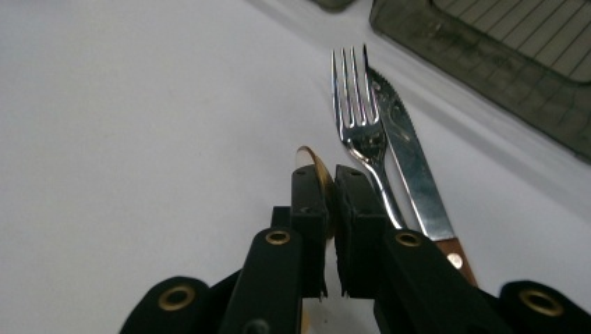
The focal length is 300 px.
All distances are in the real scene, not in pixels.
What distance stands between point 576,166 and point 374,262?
136 millimetres

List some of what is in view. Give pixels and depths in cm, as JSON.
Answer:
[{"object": "steel fork", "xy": [357, 110], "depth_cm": 16.4}, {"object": "serrated knife", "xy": [411, 167], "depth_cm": 14.5}]

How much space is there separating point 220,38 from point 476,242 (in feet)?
0.60

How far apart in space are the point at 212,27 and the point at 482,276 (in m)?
0.21

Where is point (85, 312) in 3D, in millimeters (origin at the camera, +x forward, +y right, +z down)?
(124, -86, 60)

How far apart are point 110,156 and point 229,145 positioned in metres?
0.06

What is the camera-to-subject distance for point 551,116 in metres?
0.14

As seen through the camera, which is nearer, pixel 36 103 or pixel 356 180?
pixel 356 180

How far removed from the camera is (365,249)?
74mm

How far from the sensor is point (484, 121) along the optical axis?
15.8 centimetres

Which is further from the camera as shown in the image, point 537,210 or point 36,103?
point 36,103

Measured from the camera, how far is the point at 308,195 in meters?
0.08

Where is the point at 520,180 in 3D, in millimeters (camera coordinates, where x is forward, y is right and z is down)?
(142, 106, 6)

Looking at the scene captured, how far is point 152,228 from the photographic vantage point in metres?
0.14

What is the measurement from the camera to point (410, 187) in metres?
0.14

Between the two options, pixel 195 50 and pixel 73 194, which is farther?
pixel 195 50

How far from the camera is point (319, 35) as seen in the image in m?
0.19

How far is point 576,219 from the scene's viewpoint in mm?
132
